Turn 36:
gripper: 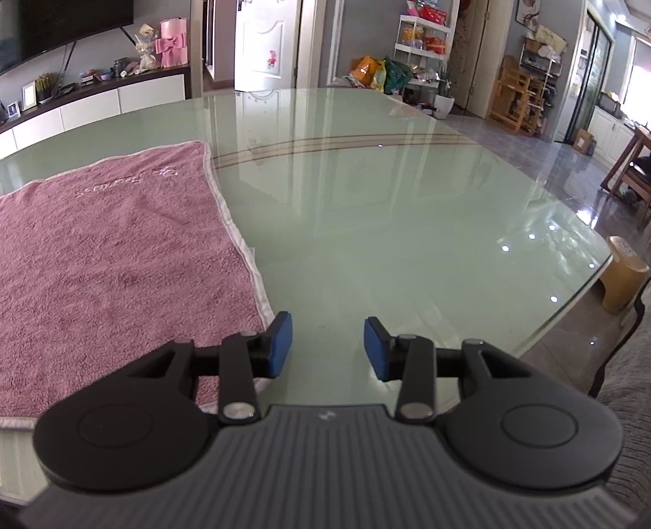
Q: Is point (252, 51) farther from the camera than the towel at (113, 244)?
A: Yes
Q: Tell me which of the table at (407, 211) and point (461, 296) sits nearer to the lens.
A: Point (461, 296)
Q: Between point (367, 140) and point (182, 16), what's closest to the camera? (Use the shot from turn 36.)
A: Point (367, 140)
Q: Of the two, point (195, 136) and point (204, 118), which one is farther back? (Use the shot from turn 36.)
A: Point (204, 118)
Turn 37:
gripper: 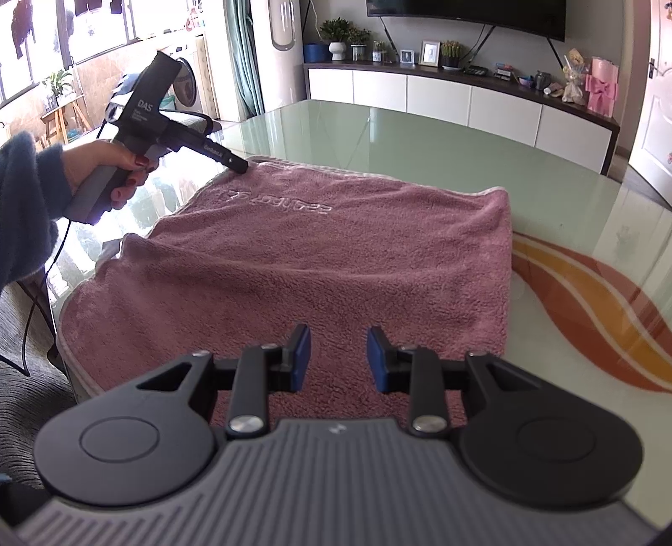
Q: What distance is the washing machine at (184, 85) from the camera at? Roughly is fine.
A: Roughly 222 cm
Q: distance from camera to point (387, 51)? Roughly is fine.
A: Roughly 168 cm
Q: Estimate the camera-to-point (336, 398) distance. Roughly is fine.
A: Roughly 15 cm
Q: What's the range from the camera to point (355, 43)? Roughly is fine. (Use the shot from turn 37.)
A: Roughly 172 cm
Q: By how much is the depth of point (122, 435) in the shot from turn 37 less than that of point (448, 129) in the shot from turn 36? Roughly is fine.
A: 45 cm
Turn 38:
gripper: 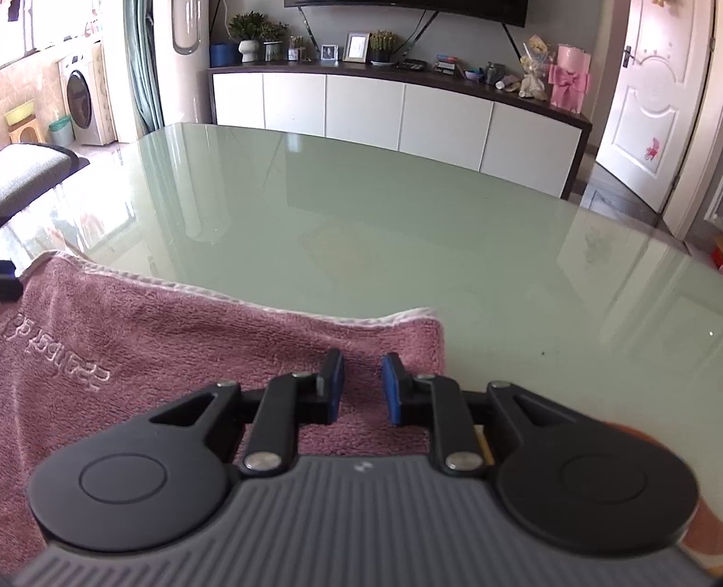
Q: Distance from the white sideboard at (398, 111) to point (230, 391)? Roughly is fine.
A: Roughly 144 cm
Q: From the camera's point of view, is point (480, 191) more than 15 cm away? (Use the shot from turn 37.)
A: Yes
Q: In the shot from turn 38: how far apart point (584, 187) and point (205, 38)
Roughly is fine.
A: Roughly 240 cm
